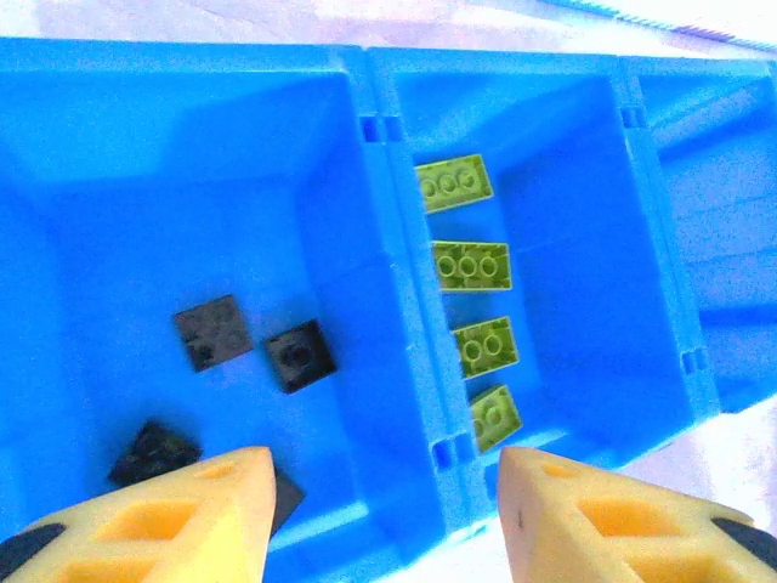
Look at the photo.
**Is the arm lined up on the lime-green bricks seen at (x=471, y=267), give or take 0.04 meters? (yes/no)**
No

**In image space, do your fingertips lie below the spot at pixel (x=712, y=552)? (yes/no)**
No.

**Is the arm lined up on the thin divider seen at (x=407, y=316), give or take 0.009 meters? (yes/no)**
No

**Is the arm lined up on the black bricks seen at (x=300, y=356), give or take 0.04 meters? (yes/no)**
No

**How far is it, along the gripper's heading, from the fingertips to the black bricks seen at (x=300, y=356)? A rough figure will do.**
Counting only the direction the gripper points, the black bricks seen at (x=300, y=356) is ahead of the jaw tips by 16 centimeters.

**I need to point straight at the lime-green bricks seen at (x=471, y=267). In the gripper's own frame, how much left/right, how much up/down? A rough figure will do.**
To center the lime-green bricks seen at (x=471, y=267) on the tool axis, the gripper moves 6 centimeters to the right and 5 centimeters down.

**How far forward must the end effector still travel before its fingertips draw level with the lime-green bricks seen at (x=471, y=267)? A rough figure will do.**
The forward distance from the fingertips along the gripper's pointing direction to the lime-green bricks seen at (x=471, y=267) is 22 centimeters.

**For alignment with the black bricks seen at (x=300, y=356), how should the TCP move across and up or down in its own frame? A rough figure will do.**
Aligning the claw with the black bricks seen at (x=300, y=356) in the gripper frame takes 5 centimeters to the left and 8 centimeters down.

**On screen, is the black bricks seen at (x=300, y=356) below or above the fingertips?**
In the camera image, the black bricks seen at (x=300, y=356) is above the fingertips.

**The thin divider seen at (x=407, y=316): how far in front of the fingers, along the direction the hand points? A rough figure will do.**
The forward offset of the thin divider seen at (x=407, y=316) from the gripper's fingertips along the tool axis is 10 centimeters.

